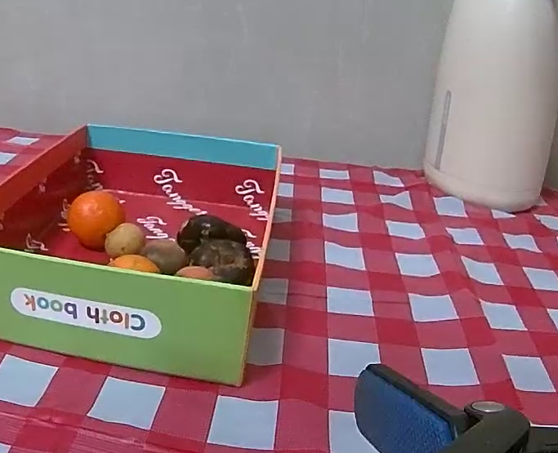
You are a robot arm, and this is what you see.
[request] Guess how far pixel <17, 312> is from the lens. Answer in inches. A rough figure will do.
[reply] 12in
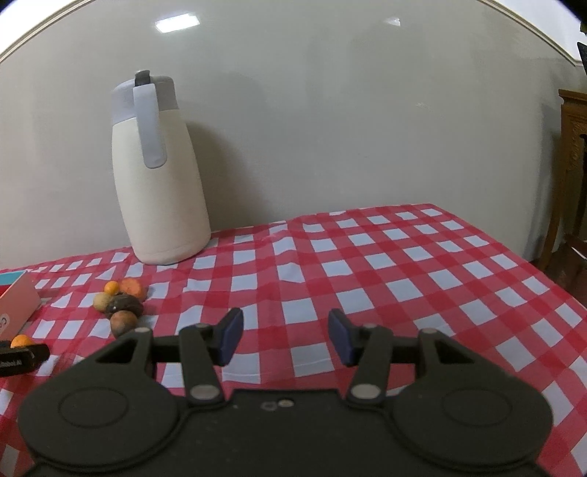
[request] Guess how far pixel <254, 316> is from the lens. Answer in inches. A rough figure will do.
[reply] 10in
